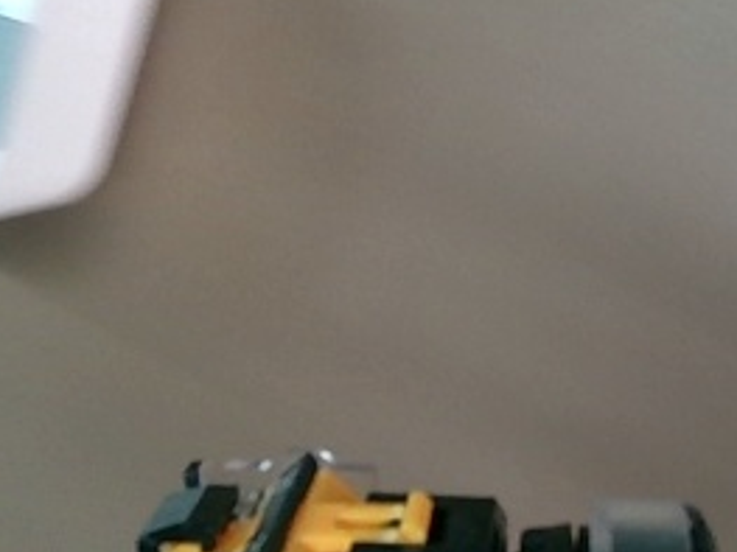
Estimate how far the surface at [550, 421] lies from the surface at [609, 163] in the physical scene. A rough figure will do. roughly 148 mm
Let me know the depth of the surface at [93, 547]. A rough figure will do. roughly 746 mm
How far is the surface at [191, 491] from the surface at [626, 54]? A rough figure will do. roughly 483 mm
